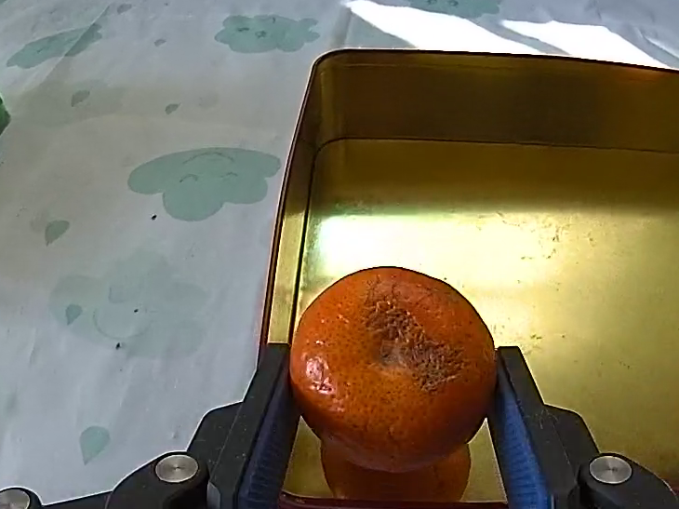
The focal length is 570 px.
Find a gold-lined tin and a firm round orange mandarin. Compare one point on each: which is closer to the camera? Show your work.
Gold-lined tin: pixel (573, 102), depth ~ 24.6 cm
Firm round orange mandarin: pixel (394, 366), depth ~ 9.9 cm
Depths: 9.9 < 24.6
Closer to the camera: firm round orange mandarin
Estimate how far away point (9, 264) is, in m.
0.207
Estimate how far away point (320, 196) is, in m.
0.239
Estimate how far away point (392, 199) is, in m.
0.240
